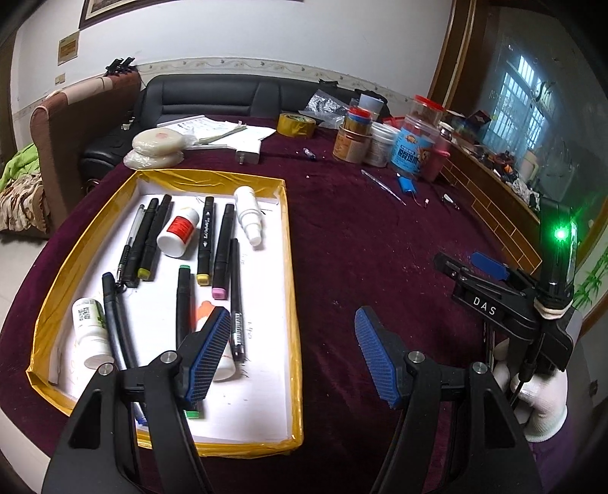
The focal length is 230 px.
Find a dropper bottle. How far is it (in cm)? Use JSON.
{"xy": [248, 215], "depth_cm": 27.1}
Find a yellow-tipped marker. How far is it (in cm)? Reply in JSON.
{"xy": [205, 239], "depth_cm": 24.1}
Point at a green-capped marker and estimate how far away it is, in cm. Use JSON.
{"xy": [183, 300], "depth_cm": 18.6}
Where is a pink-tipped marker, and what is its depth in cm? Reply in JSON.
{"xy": [224, 251], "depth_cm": 23.8}
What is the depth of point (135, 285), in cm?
19.3
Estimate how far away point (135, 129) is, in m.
1.08
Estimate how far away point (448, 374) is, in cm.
6.4
